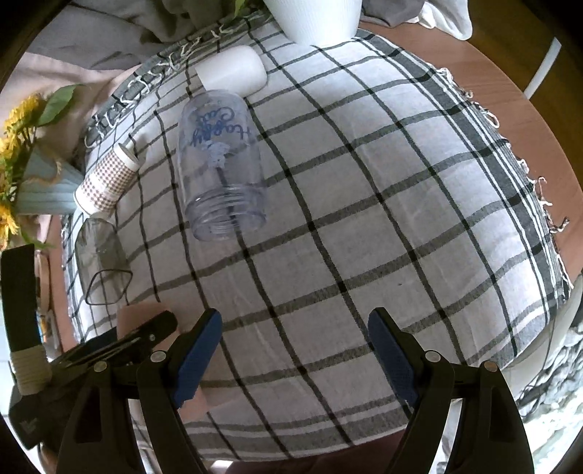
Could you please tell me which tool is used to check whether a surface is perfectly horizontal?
A spirit level
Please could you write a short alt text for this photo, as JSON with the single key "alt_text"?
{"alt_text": "Overhead view of a round table with assorted household items on it, seen past a black robotic gripper."}
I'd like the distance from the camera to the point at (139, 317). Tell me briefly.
Roughly 156 millimeters from the viewpoint.
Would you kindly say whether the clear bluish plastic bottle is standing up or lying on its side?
Lying on its side
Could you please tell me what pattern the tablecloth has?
Dark checked lines on grey
